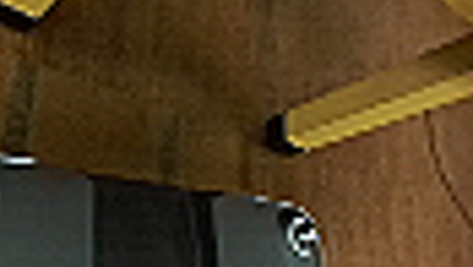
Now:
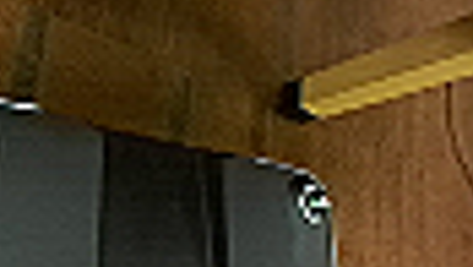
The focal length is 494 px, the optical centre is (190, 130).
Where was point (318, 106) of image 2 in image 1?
[302, 139]
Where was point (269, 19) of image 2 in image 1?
[250, 57]
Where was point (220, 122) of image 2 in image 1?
[208, 160]
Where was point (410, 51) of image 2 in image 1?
[386, 84]
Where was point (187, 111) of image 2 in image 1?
[175, 151]
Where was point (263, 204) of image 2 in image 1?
[253, 240]
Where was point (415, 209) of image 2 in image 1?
[406, 234]
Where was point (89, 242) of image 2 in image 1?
out of view
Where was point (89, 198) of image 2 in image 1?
[83, 246]
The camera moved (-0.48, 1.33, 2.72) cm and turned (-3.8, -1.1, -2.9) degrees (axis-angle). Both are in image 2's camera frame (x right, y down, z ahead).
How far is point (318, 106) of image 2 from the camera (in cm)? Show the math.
Same point in image 1: (302, 139)
Lens distortion: small
Without the rotation = (302, 139) rotated by (3.8, 1.1, 2.9) degrees = (312, 112)
Disparity in x = 312 - 318 = -6 px, too small to triangulate
Estimated depth ≈ 112.5 cm
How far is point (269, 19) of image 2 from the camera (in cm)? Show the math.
Same point in image 1: (250, 57)
Lens distortion: small
Without the rotation = (250, 57) rotated by (3.8, 1.1, 2.9) degrees = (265, 26)
Disparity in y = 26 - 19 = 7 px, too small to triangulate
Estimated depth ≈ 125.2 cm
